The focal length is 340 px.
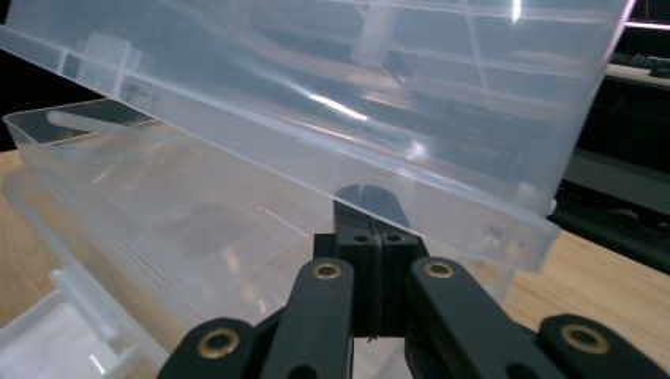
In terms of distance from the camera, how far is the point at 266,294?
0.273 m

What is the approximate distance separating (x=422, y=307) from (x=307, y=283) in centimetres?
2.3

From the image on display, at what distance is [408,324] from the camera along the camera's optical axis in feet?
0.258

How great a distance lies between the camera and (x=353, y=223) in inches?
3.54

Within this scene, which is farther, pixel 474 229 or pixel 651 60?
pixel 651 60

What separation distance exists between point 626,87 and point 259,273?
40.69 inches

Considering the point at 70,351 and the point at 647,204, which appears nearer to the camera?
the point at 70,351

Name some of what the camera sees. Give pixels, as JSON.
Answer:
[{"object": "lid", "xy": [332, 101]}]

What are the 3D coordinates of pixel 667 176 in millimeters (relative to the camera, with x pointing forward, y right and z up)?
(1281, 1249, 50)

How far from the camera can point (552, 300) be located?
320 millimetres

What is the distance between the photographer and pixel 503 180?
94 millimetres

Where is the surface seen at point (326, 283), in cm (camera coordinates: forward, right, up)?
(6.7, -0.2, -1.8)

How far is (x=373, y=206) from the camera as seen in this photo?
0.322 feet

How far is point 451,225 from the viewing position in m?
0.088

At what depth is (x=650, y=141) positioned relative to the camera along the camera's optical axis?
4.643ft

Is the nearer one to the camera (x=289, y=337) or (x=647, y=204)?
(x=289, y=337)

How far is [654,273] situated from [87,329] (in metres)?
0.543

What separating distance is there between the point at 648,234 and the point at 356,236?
212.5 cm
